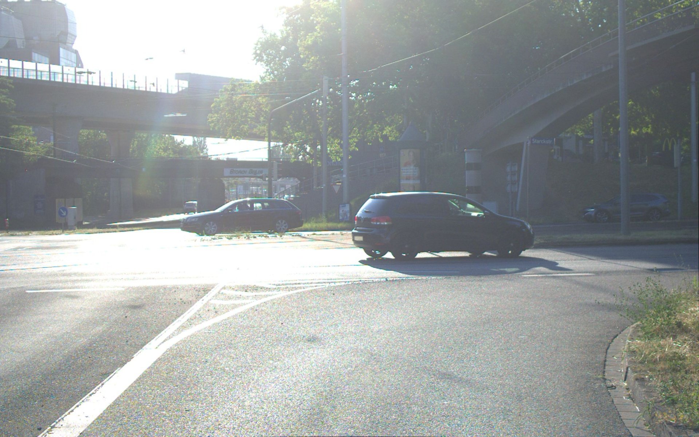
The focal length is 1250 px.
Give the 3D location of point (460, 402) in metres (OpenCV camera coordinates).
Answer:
(0.84, 1.39, 9.25)

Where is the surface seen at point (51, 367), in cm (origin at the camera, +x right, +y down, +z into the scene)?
(-263, 135, 1110)

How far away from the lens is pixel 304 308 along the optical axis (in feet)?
53.3

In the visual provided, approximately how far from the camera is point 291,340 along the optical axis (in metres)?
12.8

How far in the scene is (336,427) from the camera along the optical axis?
816 cm

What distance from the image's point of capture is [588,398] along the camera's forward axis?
31.2 ft

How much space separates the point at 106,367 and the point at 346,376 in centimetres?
217

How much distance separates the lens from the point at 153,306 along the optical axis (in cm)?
1691

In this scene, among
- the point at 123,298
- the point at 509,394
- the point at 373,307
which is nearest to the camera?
the point at 509,394

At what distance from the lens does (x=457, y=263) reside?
85.0ft

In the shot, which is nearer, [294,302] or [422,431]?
[422,431]

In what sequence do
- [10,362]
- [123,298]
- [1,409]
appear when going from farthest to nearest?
[123,298] > [10,362] > [1,409]

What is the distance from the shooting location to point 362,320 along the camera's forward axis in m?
14.9

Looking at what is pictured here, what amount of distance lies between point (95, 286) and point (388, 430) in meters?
12.6

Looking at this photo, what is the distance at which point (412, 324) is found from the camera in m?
14.5

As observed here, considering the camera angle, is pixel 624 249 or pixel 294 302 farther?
pixel 624 249

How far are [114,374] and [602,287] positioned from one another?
1111 cm

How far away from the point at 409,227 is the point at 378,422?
1828 cm

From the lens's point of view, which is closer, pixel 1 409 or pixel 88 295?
pixel 1 409

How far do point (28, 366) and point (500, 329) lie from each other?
5.56m

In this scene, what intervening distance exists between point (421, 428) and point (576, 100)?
55455 mm

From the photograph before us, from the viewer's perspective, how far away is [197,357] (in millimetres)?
11394

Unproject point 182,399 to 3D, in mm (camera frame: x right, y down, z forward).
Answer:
(-1221, 1364, 9236)
